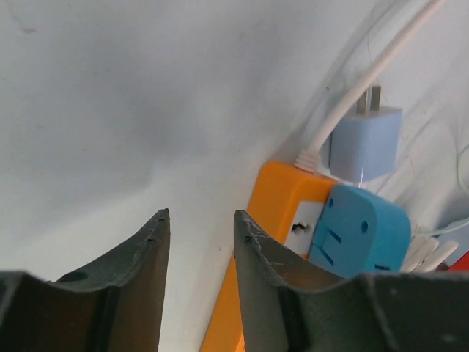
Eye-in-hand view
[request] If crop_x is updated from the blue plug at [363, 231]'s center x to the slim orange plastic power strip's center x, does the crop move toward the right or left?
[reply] Left
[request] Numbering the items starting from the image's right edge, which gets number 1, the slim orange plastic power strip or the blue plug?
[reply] The blue plug
